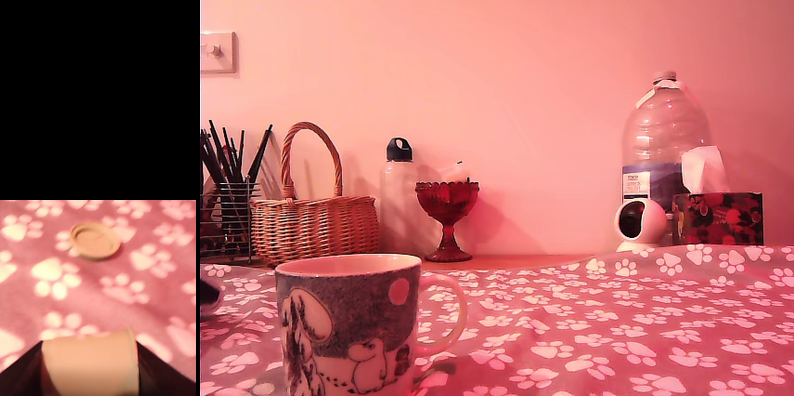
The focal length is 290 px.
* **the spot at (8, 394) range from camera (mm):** 83
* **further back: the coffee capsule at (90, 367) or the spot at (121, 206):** spot at (121, 206)
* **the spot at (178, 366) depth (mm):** 161
